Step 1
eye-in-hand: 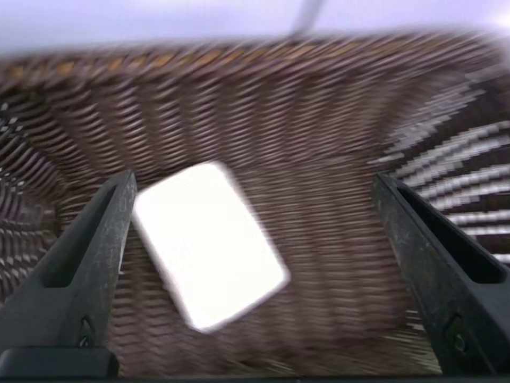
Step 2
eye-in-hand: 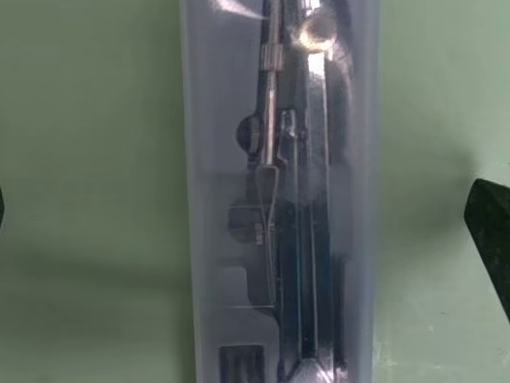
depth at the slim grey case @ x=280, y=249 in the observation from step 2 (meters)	0.127
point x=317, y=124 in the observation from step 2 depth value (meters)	0.125
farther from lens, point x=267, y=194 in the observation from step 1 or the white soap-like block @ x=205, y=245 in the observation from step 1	point x=267, y=194 in the observation from step 1
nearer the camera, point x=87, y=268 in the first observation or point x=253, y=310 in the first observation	point x=87, y=268 in the first observation
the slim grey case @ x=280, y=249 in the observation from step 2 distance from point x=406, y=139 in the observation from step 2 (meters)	0.035
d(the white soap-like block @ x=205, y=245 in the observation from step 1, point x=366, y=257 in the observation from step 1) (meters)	0.115
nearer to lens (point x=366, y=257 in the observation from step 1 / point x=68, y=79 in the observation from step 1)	point x=68, y=79 in the observation from step 1
